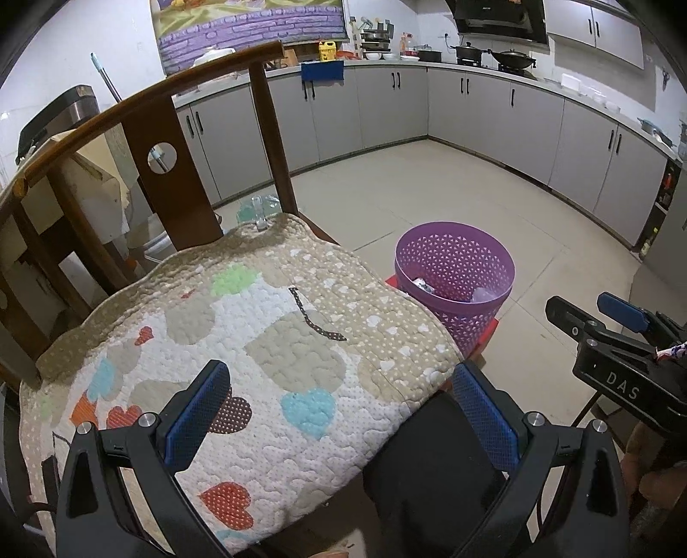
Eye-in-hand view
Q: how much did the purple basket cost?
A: i can't tell what the basket cost from a photo.
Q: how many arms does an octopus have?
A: an octopus has eight arms.
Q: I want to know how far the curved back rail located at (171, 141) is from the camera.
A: Roughly 306 mm.
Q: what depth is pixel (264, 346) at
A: The camera is 313 mm from pixel (264, 346).
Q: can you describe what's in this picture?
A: black gripper jaws with blue pads are in front of a wooden chair with a heart-patterned quilted cover, with a purple basket and a long run of grey cabinets behind it.
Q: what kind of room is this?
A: a kitchen with a tiled floor
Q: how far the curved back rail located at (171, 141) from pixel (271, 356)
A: It comes to 362 mm.
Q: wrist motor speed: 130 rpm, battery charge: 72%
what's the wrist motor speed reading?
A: the wrist motor speed is 130 rpm.
